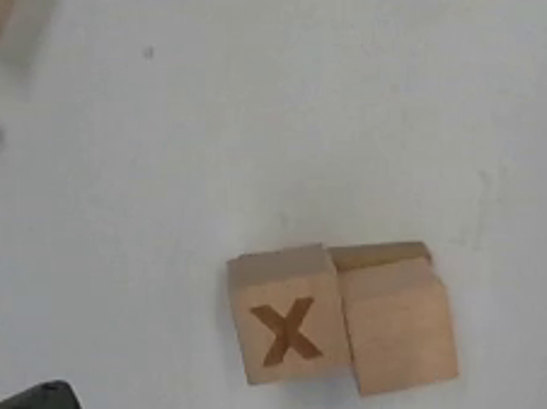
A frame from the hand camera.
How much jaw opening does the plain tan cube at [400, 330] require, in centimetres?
3 cm
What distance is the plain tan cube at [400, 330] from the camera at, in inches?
10 in
